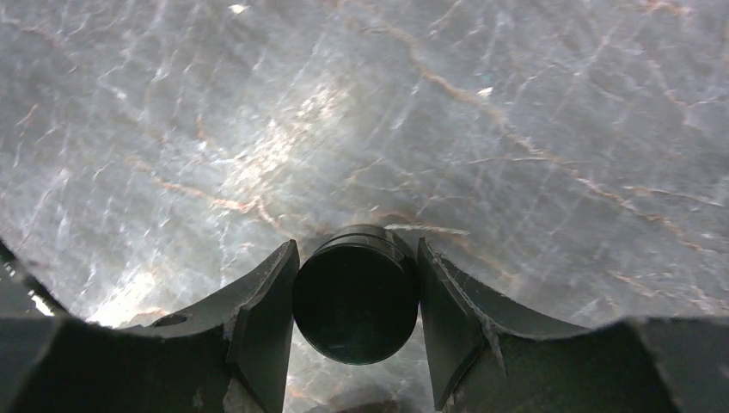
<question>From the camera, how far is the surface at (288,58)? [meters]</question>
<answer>0.152 m</answer>
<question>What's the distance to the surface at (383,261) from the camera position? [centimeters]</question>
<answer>12.6 cm</answer>
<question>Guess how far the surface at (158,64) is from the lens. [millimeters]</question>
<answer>159 mm</answer>
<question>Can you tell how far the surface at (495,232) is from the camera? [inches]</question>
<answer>6.0 in</answer>
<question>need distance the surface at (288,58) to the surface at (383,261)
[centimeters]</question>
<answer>9.2 cm</answer>
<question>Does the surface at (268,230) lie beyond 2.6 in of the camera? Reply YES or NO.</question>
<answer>YES</answer>
